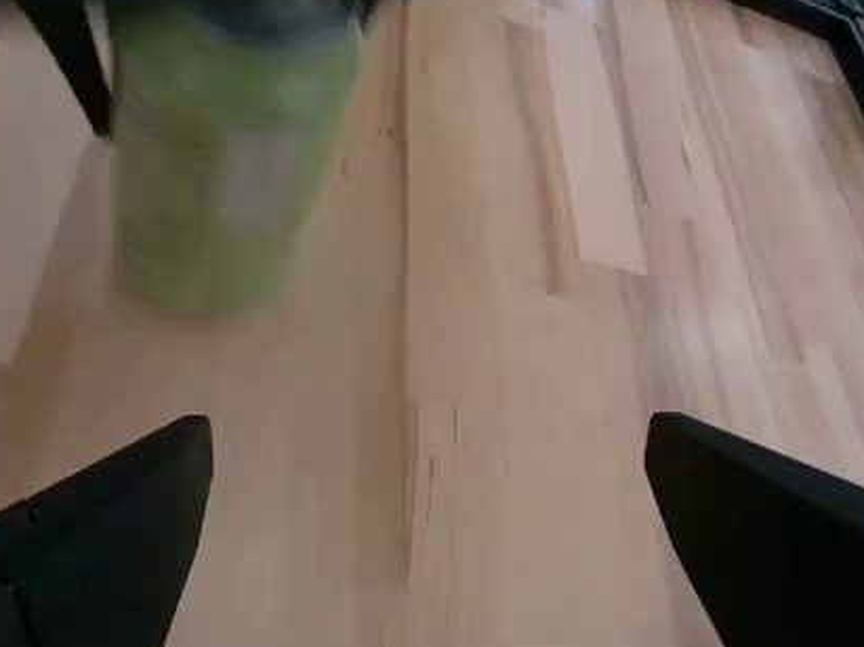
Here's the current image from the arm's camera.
the green can @ 236,66 lateral position vs fingertips (centimetres; use signs: + is left)	4.2
gripper approach offset of the green can @ 236,66 (centimetres)	6.8
